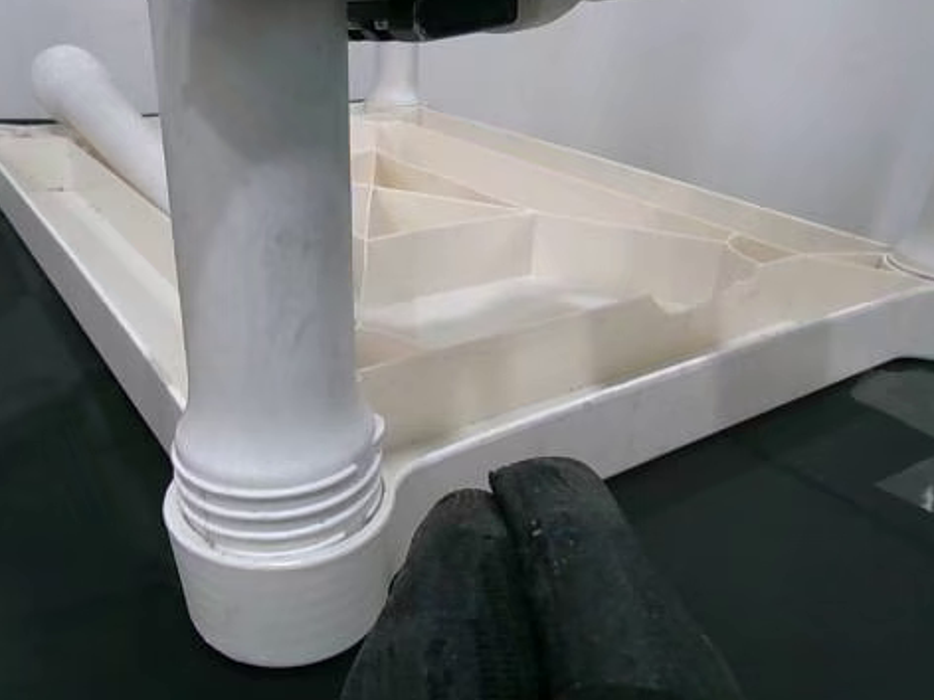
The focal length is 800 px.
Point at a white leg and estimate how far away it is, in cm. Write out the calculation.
Pixel: (278, 453)
Opposite edges: (182, 322), (352, 316)
Apparent size = sqrt((352 - 182)^2 + (322 - 316)^2) = 170 px
Physical size ≈ 3.3 cm
Depth = focal length * physical size / apparent size = 800 * 3.3 / 170 = 15.5 cm
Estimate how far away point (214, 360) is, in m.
0.155
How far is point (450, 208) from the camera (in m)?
0.389
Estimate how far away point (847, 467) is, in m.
0.286
